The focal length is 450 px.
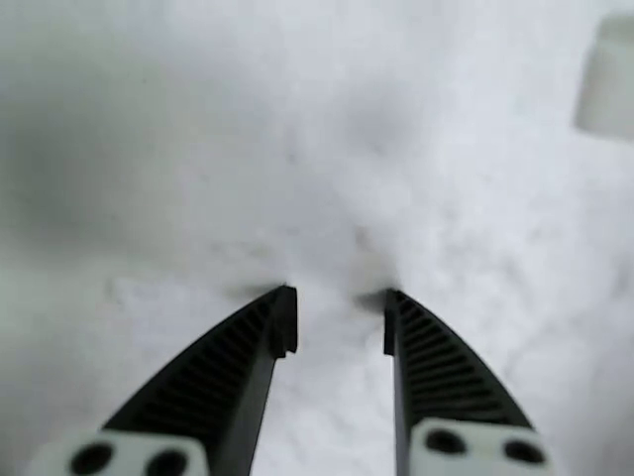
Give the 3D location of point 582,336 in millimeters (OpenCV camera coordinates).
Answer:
(93, 35, 157)

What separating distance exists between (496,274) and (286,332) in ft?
0.23

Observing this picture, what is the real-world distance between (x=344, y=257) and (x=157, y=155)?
0.209ft

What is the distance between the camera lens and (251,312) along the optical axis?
12.2cm

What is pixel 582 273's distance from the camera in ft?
0.47

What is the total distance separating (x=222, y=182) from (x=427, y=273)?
7.1 cm

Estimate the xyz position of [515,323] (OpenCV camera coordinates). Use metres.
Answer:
(0.069, 0.030, 0.155)

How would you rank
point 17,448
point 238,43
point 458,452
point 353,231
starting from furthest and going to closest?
point 17,448 → point 353,231 → point 238,43 → point 458,452

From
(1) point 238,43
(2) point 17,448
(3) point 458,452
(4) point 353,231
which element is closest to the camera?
(3) point 458,452

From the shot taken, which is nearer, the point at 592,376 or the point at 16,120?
the point at 16,120

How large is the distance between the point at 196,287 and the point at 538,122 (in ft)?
0.38

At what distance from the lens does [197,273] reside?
14.7cm

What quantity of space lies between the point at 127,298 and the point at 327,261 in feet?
0.23

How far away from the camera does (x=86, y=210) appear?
0.14 m

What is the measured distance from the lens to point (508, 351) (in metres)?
0.16

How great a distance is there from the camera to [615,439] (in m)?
0.18

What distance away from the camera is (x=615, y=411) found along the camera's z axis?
0.574ft

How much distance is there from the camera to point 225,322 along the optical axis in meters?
0.12

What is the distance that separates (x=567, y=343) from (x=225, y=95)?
0.14 m

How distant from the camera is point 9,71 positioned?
11.5 cm

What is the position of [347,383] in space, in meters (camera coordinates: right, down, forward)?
(0.012, 0.055, 0.171)

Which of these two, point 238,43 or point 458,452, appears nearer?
point 458,452
